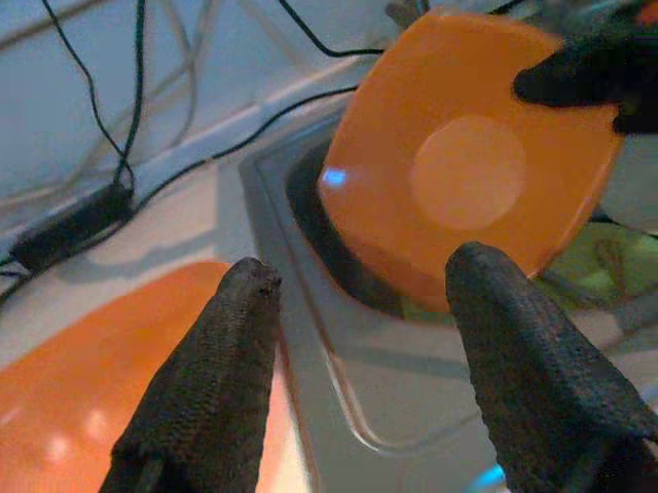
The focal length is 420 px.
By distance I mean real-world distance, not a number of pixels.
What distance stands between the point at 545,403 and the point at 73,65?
50.9 cm

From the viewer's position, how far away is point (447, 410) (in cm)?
15.4

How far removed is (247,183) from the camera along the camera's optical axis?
40.7 cm

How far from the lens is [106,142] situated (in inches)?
18.11

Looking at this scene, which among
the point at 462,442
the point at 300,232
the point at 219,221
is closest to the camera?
the point at 462,442

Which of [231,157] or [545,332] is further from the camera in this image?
[231,157]

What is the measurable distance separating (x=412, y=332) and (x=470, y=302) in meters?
0.103

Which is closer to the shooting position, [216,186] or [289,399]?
[289,399]

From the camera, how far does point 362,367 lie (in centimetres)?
18.5

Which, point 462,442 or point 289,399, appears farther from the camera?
point 289,399

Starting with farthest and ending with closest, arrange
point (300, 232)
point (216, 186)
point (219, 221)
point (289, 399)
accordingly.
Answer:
point (216, 186), point (219, 221), point (300, 232), point (289, 399)

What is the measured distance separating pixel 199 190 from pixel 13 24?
0.226 metres

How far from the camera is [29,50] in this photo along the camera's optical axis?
39.9 cm

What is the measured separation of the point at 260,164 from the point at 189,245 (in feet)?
0.412

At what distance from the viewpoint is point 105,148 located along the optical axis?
0.463m

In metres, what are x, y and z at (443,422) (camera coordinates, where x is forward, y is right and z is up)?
(0.151, 0.041, -0.062)

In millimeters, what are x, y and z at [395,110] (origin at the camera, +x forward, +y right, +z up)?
(328, 50, 114)

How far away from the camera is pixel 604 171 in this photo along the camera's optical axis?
217mm

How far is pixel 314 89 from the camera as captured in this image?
19.70 inches

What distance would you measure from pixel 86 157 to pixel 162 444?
0.500 metres

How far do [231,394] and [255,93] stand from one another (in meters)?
0.486

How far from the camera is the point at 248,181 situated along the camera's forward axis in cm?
41.0

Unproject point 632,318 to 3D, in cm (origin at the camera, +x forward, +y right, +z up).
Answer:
(15.4, 11.3, -2.5)
